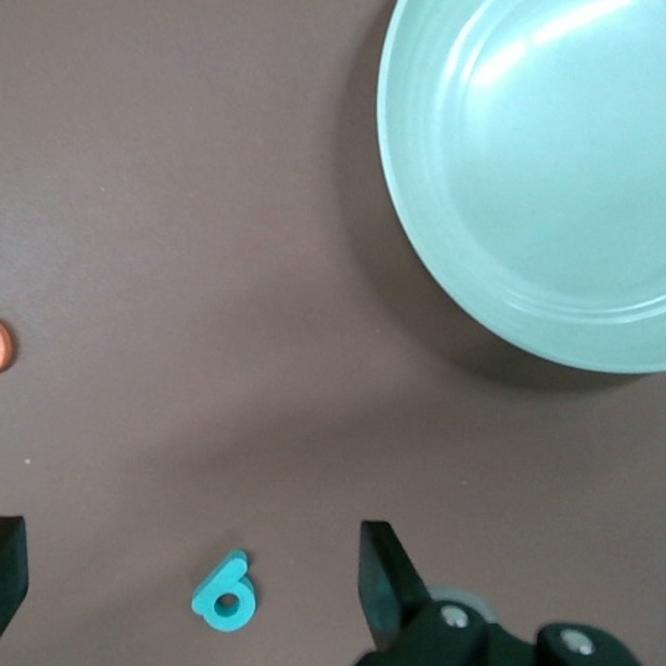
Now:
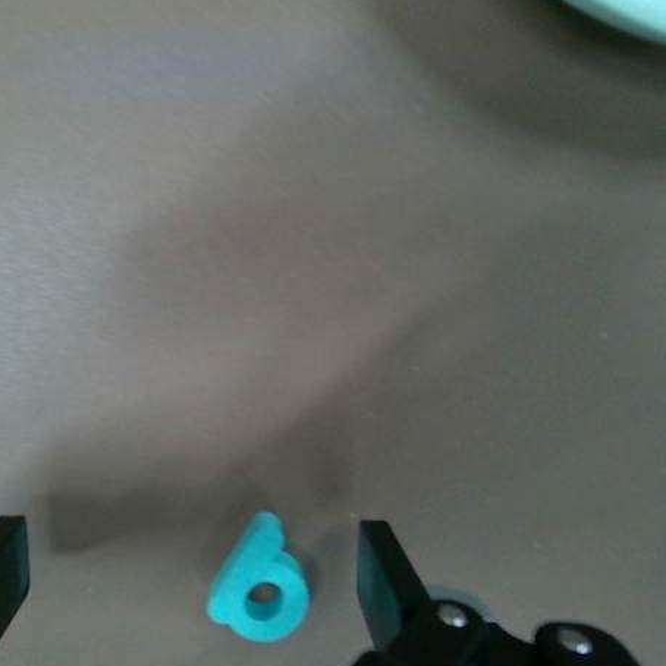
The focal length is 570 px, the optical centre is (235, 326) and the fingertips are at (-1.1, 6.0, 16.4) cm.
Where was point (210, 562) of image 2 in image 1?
[197, 575]
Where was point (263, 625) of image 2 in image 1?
[224, 620]
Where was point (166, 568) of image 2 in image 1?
[169, 572]
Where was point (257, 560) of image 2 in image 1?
[228, 579]
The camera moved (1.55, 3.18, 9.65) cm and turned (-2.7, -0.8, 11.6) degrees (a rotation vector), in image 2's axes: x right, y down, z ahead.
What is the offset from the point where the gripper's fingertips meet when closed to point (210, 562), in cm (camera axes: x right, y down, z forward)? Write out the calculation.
In image 1: (197, 575)
Lens distortion: small
Without the rotation = (197, 575) rotated by (2.7, 0.8, -11.6) degrees = (253, 545)
Parallax in x = 253 − 210 = 43 px
Pixels from centre = 253 − 235 = 18 px
Depth = (focal length × move right − pixels from centre × move ahead) / parallax = (570 × 1.55 − 18 × 9.65) / 43 = (883.5 − 173.7) / 43 = 709.8 / 43 = 16.5 cm
Right of the camera = (x − centre x) × depth / focal length = (210 − 235) × 16.5 / 570 = -0.7 cm
Down from the camera = (y − centre y) × depth / focal length = (562 − 326) × 16.5 / 570 = 6.8 cm
From the fingertips = (right, down, depth) − fingertips = (-0.7, 6.8, 16.5) − (-1.1, 6.0, 16.4) = (0.4, 0.8, 0.1) cm
If I closed now, would that point be between the fingertips? yes
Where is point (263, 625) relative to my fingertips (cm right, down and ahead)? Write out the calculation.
In image 1: (224, 620)
Lens distortion: small
Without the rotation = (224, 620) rotated by (2.7, 0.8, -11.6) degrees = (287, 583)
Parallax in y = 583 − 625 = -42 px
Pixels from centre = 583 − 326 = 257 px
Depth = (focal length × move down − pixels from centre × move ahead) / parallax = (570 × 3.18 − 257 × 9.65) / (-42) = (1812.6 − 2480.05) / (-42) = -667.45 / (-42) = 15.9 cm
Right of the camera = (x − centre x) × depth / focal length = (263 − 235) × 15.9 / 570 = 0.8 cm
Down from the camera = (y − centre y) × depth / focal length = (625 − 326) × 15.9 / 570 = 8.3 cm
From the fingertips = (right, down, depth) − fingertips = (0.8, 8.3, 15.9) − (-1.1, 6.0, 16.4) = (1.9, 2.3, -0.5) cm
If I closed now, would that point be between the fingertips? no
